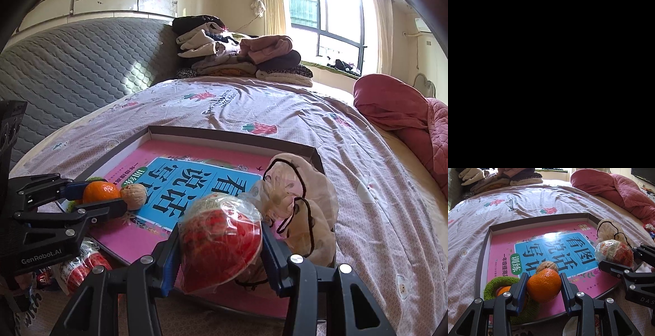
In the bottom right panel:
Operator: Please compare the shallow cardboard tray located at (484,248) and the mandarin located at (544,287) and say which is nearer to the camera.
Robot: The mandarin.
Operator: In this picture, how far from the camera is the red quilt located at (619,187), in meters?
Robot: 0.527 m.
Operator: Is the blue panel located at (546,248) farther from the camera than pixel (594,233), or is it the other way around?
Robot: Pixel (594,233).
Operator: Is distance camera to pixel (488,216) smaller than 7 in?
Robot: No.
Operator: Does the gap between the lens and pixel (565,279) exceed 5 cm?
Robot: Yes.
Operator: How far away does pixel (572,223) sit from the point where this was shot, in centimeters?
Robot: 28.6 cm.
